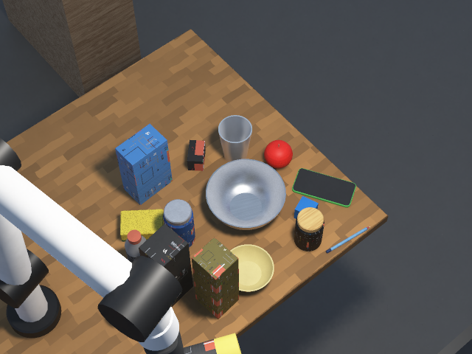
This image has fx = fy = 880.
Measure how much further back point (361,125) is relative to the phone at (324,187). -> 1.23 m
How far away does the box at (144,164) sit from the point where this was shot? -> 1.98 m
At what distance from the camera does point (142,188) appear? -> 2.05 m
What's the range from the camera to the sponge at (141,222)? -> 2.03 m
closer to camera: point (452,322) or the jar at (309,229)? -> the jar at (309,229)
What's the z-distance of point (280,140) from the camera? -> 2.13 m
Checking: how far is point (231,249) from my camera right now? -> 2.00 m
